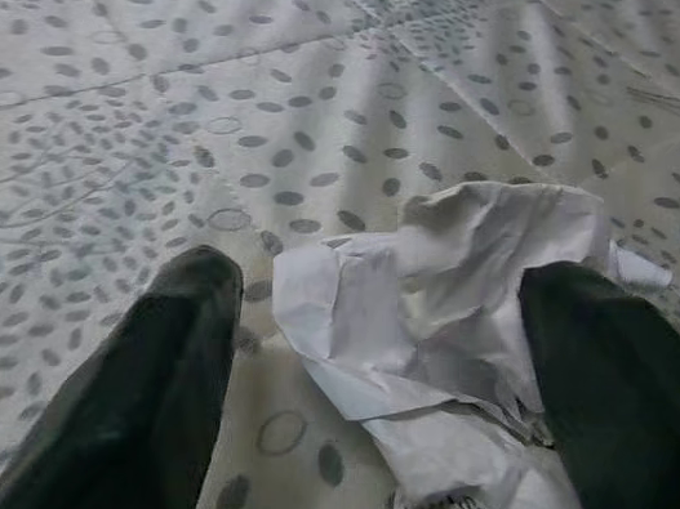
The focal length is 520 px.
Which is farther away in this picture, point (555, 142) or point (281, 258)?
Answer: Comparing point (281, 258) and point (555, 142), the more distant object is point (555, 142).
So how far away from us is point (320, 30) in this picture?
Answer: From the viewpoint of this photo, point (320, 30) is 20.1 cm away.
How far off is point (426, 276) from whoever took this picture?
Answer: Along the camera's viewing axis, point (426, 276) is 10.7 cm out.
